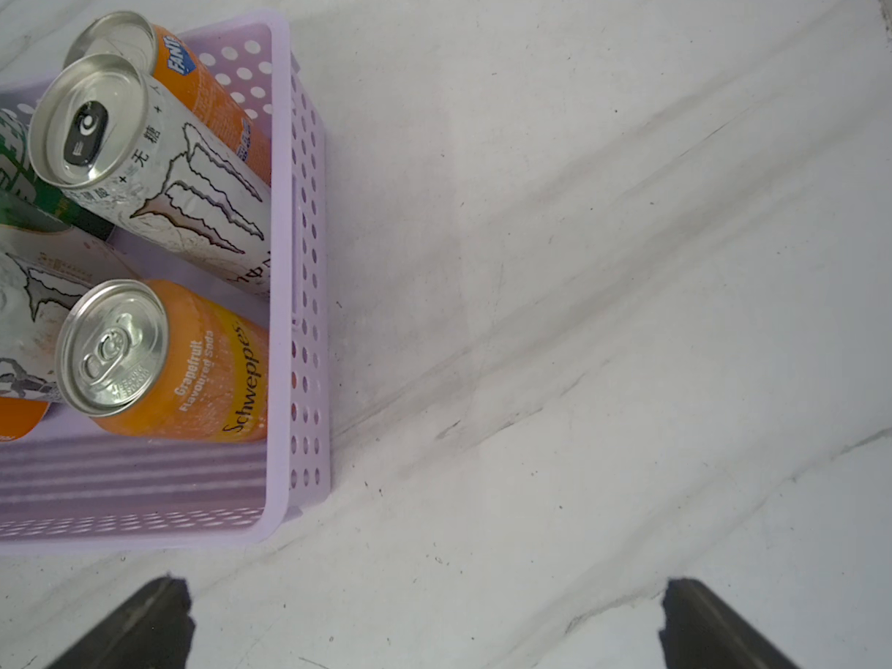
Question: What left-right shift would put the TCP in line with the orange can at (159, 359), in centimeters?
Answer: 10.8 cm to the left.

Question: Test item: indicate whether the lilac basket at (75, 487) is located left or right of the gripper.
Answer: Left.

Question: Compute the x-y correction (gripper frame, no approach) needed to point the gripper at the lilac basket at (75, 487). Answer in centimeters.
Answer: 23.1 cm to the left; 14.5 cm down.

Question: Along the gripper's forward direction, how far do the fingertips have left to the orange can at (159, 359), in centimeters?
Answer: About 10.6 cm.

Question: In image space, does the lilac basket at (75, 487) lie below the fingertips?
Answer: No.

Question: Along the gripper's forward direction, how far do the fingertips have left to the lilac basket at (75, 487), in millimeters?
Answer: About 179 mm.

